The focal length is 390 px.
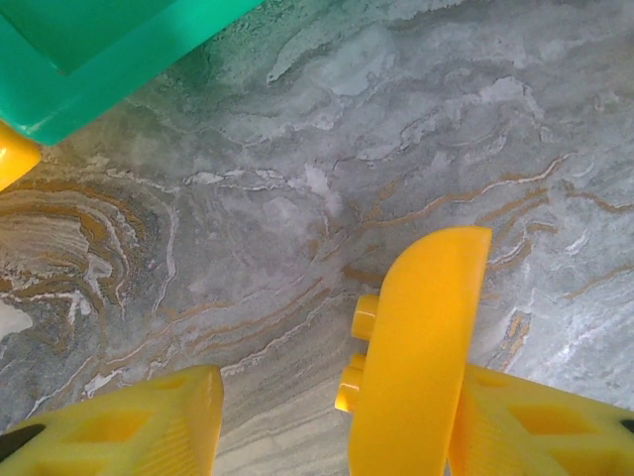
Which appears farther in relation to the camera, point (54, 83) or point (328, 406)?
point (328, 406)

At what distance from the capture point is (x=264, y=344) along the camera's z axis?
0.110 meters

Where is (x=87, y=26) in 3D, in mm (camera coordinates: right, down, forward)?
(-47, -43, 77)

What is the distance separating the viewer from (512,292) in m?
0.108

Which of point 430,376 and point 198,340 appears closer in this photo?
point 430,376

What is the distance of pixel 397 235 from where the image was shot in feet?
0.363

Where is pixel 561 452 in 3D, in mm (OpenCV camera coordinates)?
(35, 31, 56)

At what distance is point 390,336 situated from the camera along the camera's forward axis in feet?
0.242

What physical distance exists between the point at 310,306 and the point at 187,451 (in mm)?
48

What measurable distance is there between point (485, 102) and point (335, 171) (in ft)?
0.158

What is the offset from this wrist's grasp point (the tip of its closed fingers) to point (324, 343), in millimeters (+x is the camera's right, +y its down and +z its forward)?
(-1, -6, 16)

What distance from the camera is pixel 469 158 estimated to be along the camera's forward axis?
0.112 m

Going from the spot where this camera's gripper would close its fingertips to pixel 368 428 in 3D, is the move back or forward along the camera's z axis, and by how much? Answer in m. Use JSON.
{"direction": "back", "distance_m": 0.022}

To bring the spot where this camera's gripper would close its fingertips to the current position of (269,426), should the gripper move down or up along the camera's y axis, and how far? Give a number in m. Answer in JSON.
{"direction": "down", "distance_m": 0.018}

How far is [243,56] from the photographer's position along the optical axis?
0.116 meters

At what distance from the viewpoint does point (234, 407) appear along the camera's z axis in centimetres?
10.9

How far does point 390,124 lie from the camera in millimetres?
113

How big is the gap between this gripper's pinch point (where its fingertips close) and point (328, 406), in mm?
19

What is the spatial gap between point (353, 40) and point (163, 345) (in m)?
0.105

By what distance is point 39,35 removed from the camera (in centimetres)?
7.5

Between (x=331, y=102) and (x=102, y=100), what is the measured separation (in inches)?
2.35

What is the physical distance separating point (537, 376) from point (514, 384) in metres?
0.040

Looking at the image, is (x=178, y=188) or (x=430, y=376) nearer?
(x=430, y=376)

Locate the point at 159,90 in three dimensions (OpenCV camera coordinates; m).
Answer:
(-0.049, -0.044, 0.116)

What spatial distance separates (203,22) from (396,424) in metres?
0.092
